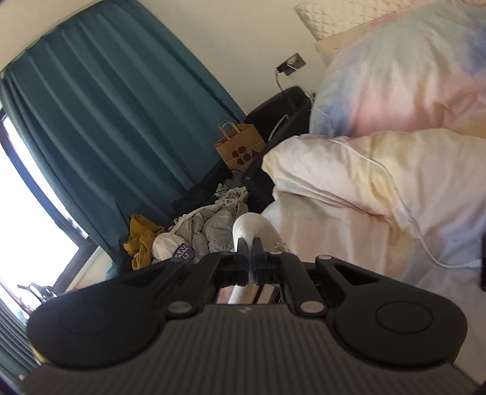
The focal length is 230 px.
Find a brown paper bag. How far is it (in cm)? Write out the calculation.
Position in the image: (242, 143)
Edges: (221, 156), (257, 131)
Apparent size = √((257 - 221)² + (156 - 131)²) = 44 px
Real size ≈ 29.1 cm
Distance = focal length · real size / apparent size = 230 · 29.1 / 44 = 152.1 cm
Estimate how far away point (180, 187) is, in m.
1.527
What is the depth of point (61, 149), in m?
1.068
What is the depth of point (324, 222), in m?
0.429
